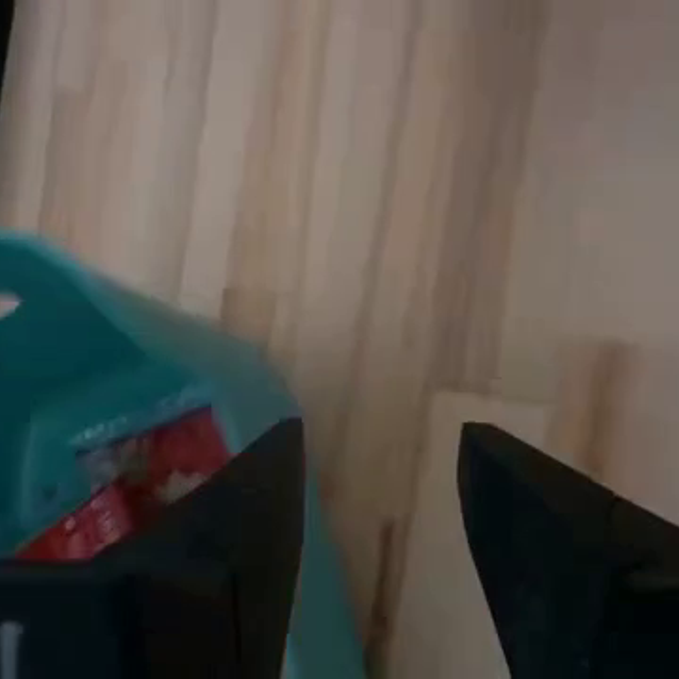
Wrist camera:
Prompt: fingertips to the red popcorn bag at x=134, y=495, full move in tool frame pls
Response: Left 8.9 centimeters, then down 8.0 centimeters, then forward 10.6 centimeters.

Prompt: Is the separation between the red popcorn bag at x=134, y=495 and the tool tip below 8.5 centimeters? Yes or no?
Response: No.

